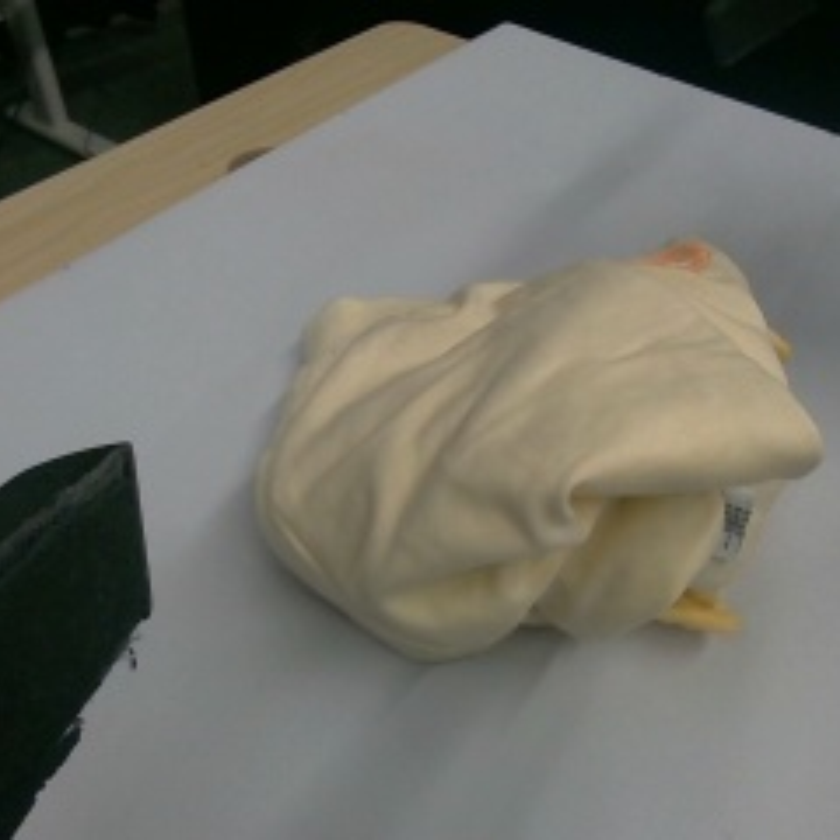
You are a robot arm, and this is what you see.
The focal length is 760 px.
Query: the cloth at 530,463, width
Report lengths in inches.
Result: approx. 5.9 inches
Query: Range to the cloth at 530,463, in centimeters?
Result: approx. 16.3 centimeters
